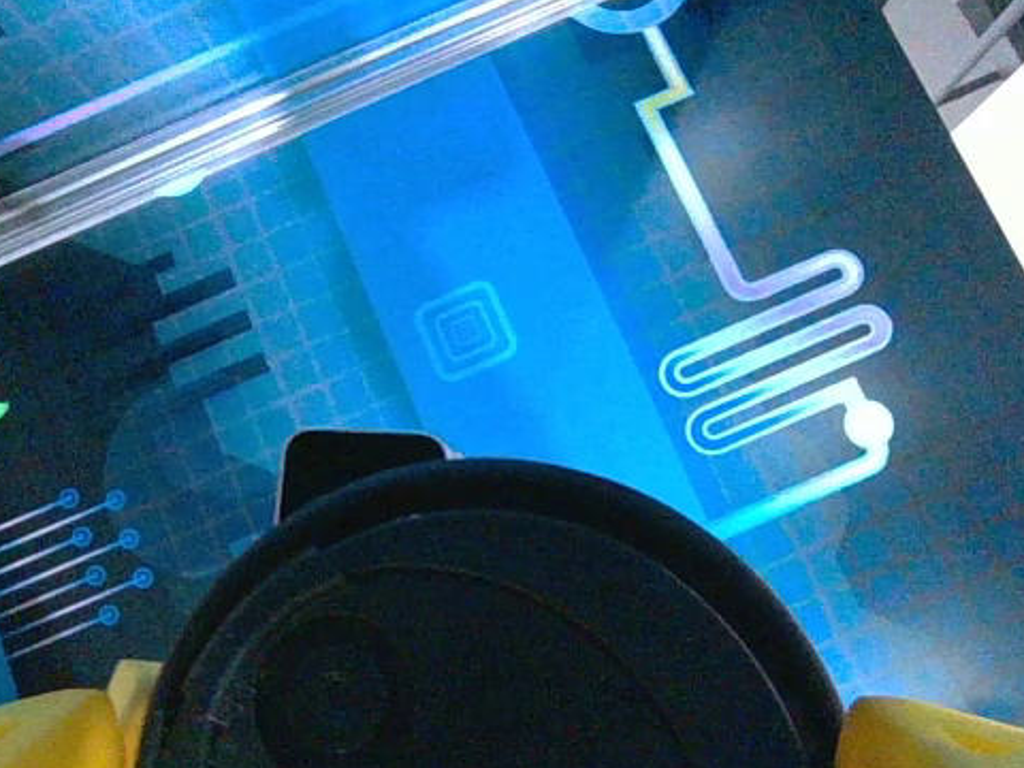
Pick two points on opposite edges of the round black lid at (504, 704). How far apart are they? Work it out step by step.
Real size: about 8.0 cm
Edges: (154, 704), (837, 704)
Size in the image = 837 - 154 = 683 px
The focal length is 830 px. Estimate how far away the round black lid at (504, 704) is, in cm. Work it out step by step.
Depth = focal length * real size / size in the image = 830 * 8.0 / 683 = 9.7 cm
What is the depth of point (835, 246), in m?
0.71
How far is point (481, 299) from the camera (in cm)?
73.1
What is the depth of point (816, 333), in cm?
70.1
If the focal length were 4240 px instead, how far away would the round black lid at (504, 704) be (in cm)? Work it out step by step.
Depth = focal length * real size / size in the image = 4240 * 8.0 / 683 = 49.7 cm
